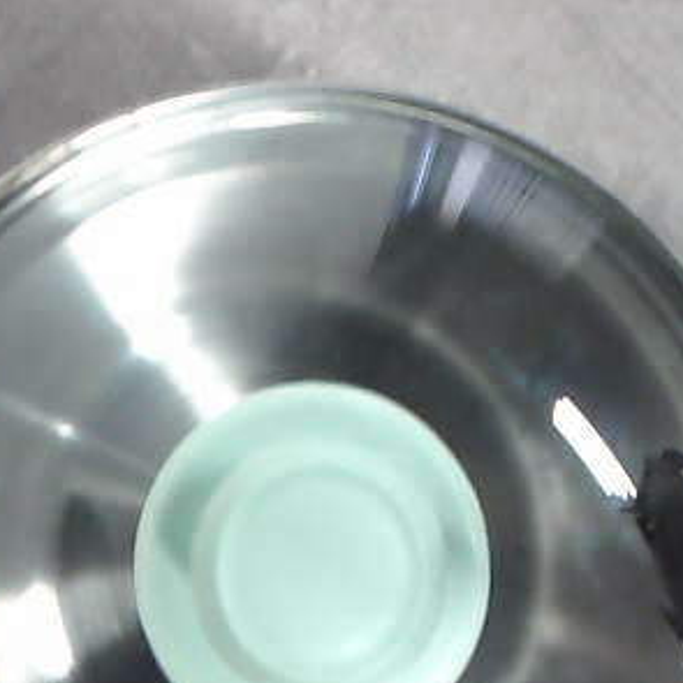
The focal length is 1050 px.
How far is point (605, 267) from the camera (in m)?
0.176
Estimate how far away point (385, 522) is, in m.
0.128
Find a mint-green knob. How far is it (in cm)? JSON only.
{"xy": [309, 561], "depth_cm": 12.5}
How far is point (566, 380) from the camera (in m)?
0.178
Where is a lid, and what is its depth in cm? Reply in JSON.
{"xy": [392, 584], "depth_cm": 12.8}
